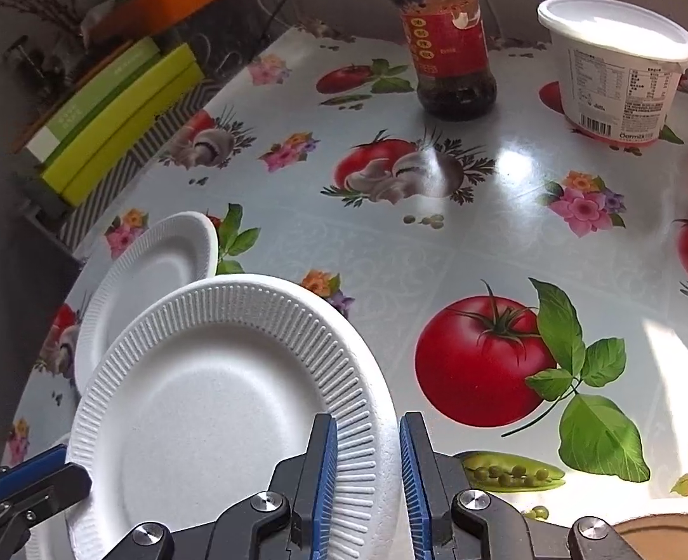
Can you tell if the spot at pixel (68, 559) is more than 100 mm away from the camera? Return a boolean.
True
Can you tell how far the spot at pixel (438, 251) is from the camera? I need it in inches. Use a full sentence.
In camera coordinates, the spot at pixel (438, 251) has a depth of 8.7 in.
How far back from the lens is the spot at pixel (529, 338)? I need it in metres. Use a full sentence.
From where the picture was taken, the spot at pixel (529, 338) is about 0.172 m away.
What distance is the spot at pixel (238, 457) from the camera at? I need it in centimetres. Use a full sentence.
From the viewpoint of this photo, the spot at pixel (238, 457) is 13.7 cm away.
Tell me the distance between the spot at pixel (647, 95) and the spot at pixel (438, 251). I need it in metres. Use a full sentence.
Going straight from the spot at pixel (647, 95) to the spot at pixel (438, 251) covers 0.184 m.
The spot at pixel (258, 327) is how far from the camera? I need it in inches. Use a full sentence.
The depth of the spot at pixel (258, 327) is 6.0 in.
